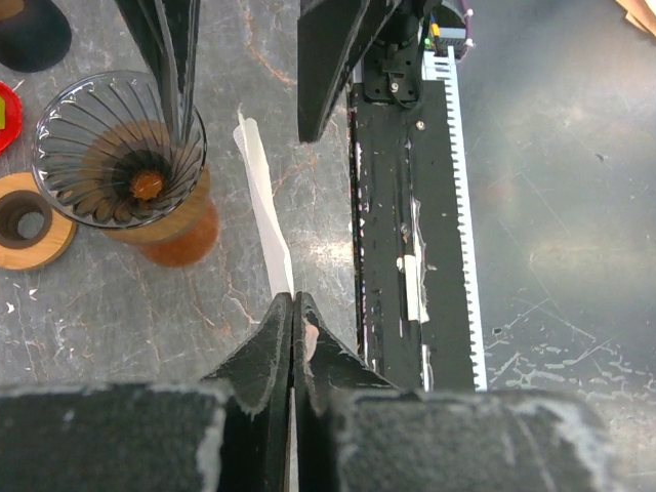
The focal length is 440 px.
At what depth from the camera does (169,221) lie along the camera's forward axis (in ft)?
1.045

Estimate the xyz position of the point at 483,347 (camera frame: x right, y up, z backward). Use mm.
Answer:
(163, -108, -479)

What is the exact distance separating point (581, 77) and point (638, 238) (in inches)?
8.35

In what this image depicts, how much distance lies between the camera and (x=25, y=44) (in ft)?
1.459

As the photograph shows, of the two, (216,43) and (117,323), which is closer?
(117,323)

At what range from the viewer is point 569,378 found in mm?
484

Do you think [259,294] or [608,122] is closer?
[259,294]

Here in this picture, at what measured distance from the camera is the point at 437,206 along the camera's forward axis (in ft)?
1.664

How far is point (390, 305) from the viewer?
0.476 metres

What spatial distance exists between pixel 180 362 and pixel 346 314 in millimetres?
176

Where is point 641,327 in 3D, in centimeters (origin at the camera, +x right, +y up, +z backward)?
(34.4, -9.0, -50.8)

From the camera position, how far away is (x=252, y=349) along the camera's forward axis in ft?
0.315

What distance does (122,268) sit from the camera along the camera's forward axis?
445mm

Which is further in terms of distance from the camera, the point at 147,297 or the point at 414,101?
the point at 414,101

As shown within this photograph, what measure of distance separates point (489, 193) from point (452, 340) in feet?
0.576

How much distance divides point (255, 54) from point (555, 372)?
1.603 ft

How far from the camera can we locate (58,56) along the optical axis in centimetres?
48.1
